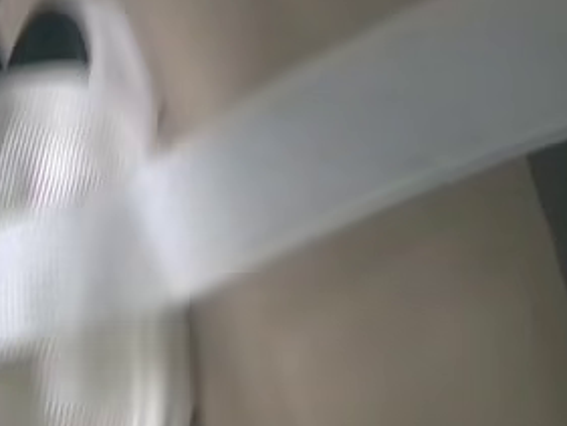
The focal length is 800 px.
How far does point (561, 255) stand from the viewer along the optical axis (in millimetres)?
94

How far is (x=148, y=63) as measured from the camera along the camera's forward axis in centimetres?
21.0

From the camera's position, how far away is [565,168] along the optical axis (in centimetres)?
8.9

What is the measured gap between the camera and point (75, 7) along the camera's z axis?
226 millimetres
